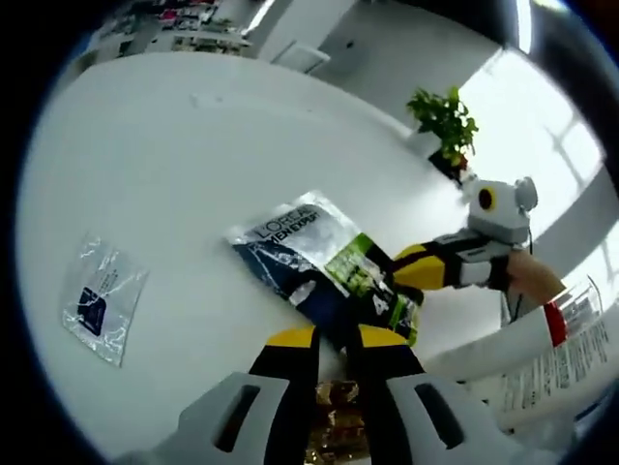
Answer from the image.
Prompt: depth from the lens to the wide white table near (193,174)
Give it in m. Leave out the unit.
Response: 0.135

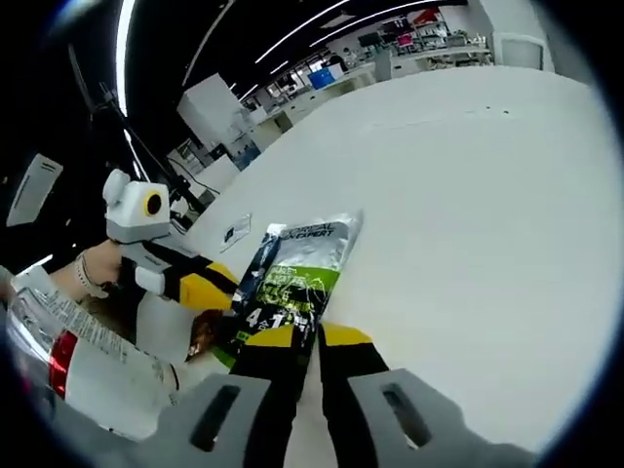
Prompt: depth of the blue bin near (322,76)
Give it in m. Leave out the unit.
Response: 1.979

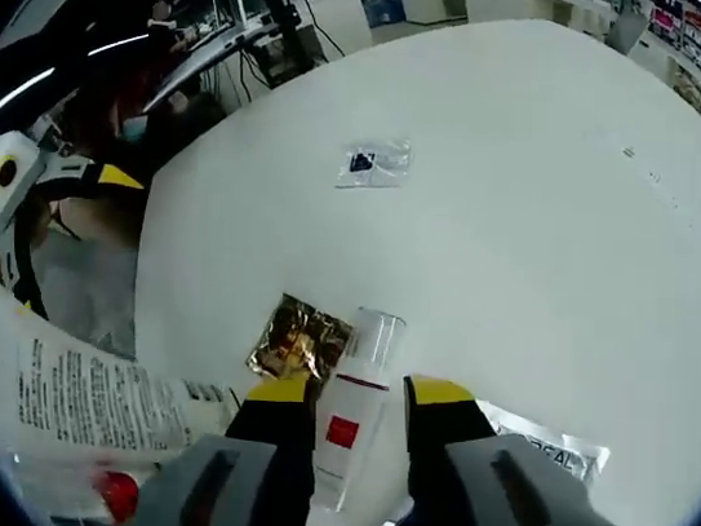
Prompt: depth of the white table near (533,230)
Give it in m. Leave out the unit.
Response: 0.165

